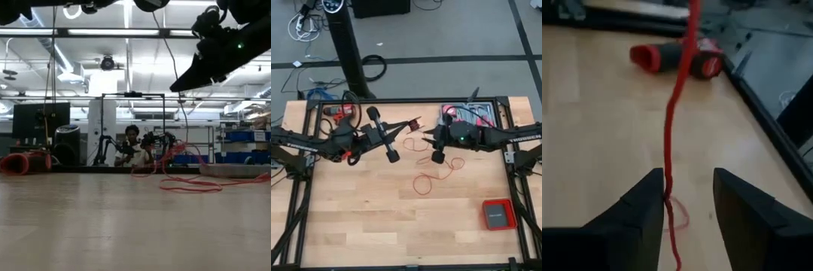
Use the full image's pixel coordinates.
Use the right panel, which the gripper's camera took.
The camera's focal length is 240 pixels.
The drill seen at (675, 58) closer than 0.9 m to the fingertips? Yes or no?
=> Yes
